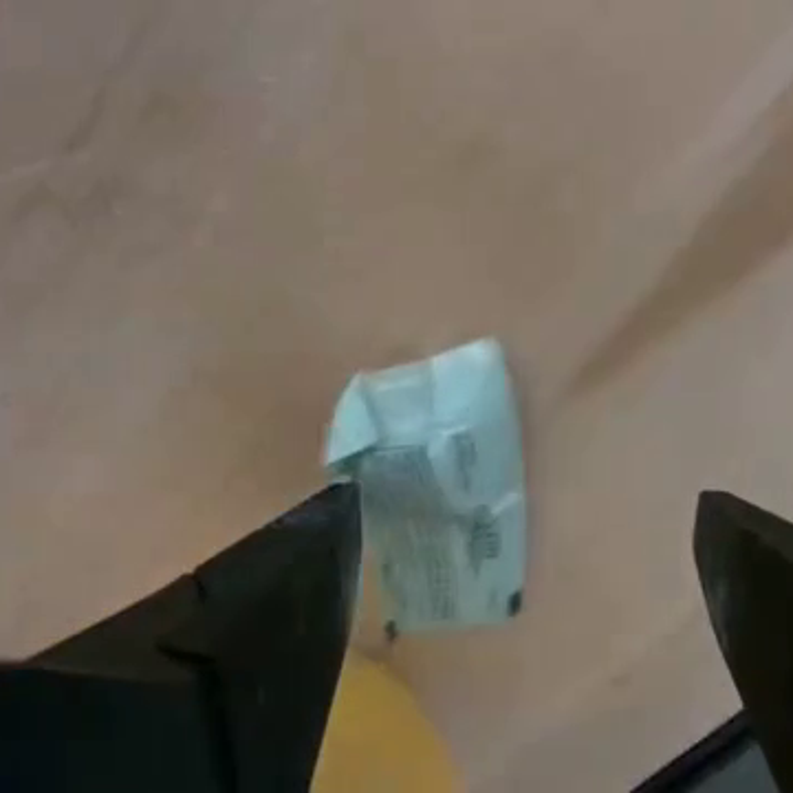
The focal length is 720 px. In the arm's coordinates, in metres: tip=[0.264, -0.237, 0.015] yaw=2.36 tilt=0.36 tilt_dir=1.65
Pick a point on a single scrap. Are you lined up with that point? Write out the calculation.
Single scrap: pixel (435, 496)
Spot straight below the gripper: (511, 470)
Offset right in the picture ≈ -0.013 m
Offset up in the picture ≈ -0.002 m
Picture right, in the arm's axes = (cos(yaw), sin(yaw)) = (cos(2.36), sin(2.36)) = (-0.710, 0.704)
Picture up, in the arm's axes = (-sin(yaw), cos(yaw)) = (-0.704, -0.710)
Move = offset right * picture right + offset up * picture up = -0.013 * (-0.710, 0.704) + (-0.002) * (-0.704, -0.710) = (0.011, -0.008) m
Target = tip + move = (0.264, -0.237) + (0.011, -0.008) = (0.275, -0.245) m
Length of the move = sqrt(0.011^2 + (-0.008)^2) = 0.014 m
Lined up (within 0.02 m)? 0.014 < 0.02, so yes
